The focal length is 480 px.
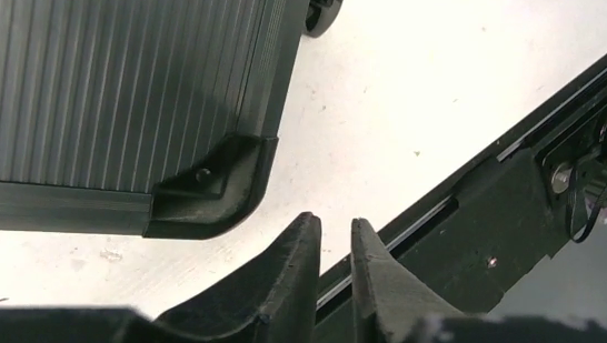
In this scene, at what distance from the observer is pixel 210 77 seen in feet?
0.602

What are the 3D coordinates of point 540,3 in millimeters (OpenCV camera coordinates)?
(192, -136, 371)

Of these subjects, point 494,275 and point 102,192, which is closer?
point 102,192

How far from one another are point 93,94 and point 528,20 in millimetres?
337

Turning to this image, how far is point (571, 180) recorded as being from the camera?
447mm

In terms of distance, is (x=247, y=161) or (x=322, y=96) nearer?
(x=247, y=161)

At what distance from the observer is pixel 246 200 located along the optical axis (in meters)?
0.203

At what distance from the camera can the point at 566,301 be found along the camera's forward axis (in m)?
0.519

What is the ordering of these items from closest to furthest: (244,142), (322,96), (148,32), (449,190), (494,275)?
(148,32) → (244,142) → (322,96) → (449,190) → (494,275)

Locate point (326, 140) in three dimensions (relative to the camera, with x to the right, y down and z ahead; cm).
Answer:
(1.6, -2.1, 32.6)

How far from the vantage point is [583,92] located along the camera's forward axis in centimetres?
43.1

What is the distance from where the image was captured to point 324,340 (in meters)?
0.377

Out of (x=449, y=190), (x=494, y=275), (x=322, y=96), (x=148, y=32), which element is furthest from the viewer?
(x=494, y=275)

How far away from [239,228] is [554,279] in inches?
14.47

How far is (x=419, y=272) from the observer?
0.403 metres

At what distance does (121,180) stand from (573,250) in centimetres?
48.3

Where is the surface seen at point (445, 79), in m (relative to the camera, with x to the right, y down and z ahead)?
(0.107, -0.069, 0.354)

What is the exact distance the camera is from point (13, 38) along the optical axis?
15.5cm

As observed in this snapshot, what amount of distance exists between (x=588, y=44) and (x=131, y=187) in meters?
0.413

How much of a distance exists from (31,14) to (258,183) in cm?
9.8

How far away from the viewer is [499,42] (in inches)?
14.38

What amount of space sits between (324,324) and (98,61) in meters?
0.272

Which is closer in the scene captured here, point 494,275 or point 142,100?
point 142,100
